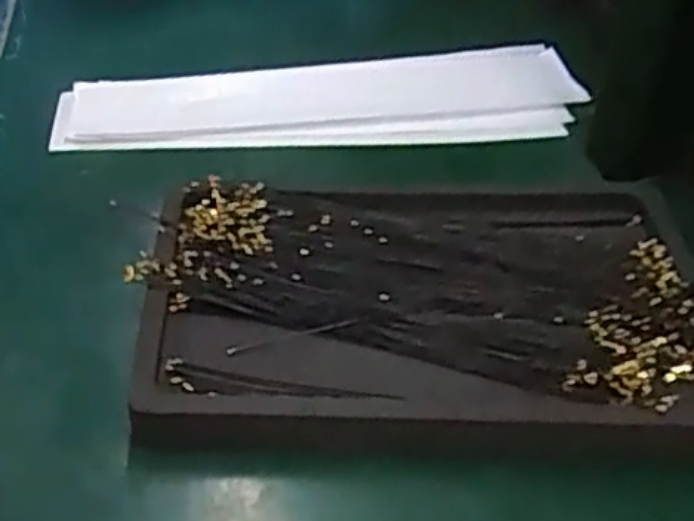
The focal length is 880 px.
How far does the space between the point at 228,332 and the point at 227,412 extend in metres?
0.05

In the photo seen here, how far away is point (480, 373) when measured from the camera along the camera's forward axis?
37.0 cm

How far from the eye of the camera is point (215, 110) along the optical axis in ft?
1.74

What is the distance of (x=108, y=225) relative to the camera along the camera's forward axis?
0.45 m

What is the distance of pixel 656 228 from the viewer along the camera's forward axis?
17.07 inches

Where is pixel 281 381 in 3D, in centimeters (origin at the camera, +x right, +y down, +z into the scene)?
(-2.7, 5.0, 36.1)

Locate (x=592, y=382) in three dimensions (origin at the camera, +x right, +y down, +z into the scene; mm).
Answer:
(98, 49, 364)

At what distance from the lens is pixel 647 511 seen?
1.093 ft

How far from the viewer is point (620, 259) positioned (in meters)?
0.41

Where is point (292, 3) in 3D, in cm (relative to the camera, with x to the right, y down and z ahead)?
(-4.4, -20.5, 70.7)

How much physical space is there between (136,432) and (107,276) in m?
0.11

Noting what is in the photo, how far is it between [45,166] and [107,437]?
20.6 cm

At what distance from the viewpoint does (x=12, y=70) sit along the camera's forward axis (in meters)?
0.74

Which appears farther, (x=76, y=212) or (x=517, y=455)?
(x=76, y=212)

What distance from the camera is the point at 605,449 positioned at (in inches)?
13.53

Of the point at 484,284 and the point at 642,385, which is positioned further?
the point at 484,284

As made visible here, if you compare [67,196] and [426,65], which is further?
[426,65]

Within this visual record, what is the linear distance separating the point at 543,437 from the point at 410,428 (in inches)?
1.99

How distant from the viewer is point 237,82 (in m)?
0.56

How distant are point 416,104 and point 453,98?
2.3 centimetres

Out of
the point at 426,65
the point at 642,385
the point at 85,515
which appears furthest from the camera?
the point at 426,65

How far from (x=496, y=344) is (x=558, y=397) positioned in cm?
3.5

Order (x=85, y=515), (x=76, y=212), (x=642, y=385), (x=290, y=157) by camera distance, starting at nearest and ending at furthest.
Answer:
(x=85, y=515), (x=642, y=385), (x=76, y=212), (x=290, y=157)
